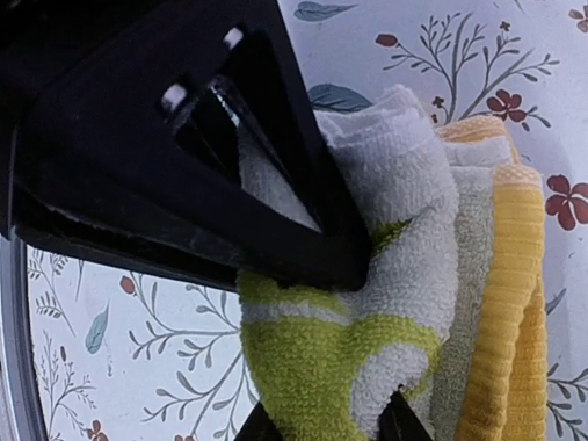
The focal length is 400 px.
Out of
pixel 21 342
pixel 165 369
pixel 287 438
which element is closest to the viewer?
pixel 287 438

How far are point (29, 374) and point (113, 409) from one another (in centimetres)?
9.6

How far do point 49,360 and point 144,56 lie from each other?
20.9 centimetres

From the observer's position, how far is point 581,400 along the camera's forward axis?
0.086m

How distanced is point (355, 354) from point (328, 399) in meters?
0.011

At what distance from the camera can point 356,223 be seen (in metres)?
0.093

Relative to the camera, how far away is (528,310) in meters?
0.086

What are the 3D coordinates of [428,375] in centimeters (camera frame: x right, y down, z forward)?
(3.0, 3.5, 8.1)

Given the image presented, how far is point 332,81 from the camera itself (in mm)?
138

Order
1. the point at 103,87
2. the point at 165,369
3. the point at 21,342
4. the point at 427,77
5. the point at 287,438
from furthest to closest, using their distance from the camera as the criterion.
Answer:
the point at 21,342, the point at 165,369, the point at 427,77, the point at 287,438, the point at 103,87

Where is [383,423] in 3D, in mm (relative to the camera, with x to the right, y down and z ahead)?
(18, 44, 76)

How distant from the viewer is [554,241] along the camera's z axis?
0.321 ft

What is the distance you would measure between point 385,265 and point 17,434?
0.923 ft

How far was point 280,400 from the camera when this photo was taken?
7.7 centimetres

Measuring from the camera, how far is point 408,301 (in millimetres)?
82

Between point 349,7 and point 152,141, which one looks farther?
point 349,7

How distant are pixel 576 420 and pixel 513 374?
0.034 metres

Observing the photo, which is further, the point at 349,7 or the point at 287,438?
the point at 349,7

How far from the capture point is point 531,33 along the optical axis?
0.353ft

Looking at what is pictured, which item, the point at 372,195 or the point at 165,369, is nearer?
the point at 372,195

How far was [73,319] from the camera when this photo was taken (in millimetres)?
183

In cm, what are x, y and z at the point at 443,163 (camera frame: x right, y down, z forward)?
(3.6, -1.4, 9.0)

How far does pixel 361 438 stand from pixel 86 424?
17.1cm
